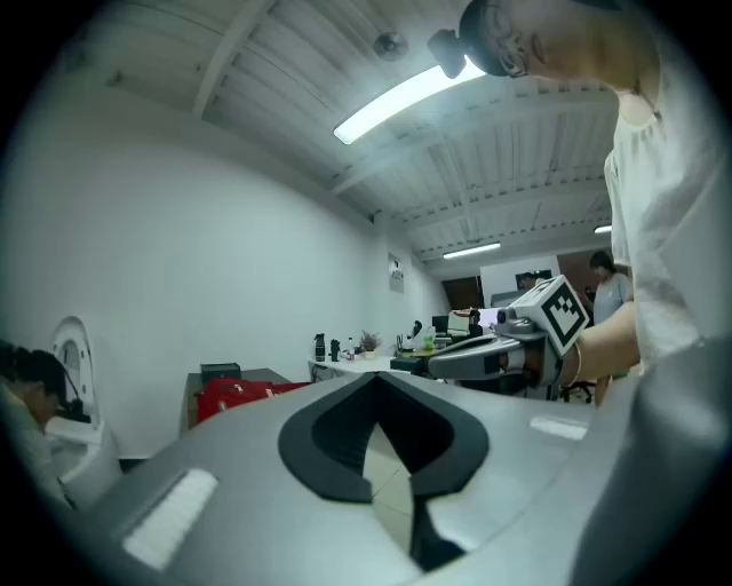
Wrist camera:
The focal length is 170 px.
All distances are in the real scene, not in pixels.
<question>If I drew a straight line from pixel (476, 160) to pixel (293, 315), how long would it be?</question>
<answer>8.6 feet</answer>
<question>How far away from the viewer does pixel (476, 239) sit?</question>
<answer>11.5 feet</answer>
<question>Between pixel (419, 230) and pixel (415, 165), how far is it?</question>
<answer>4.7 feet</answer>
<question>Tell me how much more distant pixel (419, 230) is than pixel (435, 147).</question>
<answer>5.2 feet</answer>
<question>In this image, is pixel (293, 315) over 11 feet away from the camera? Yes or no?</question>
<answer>no</answer>
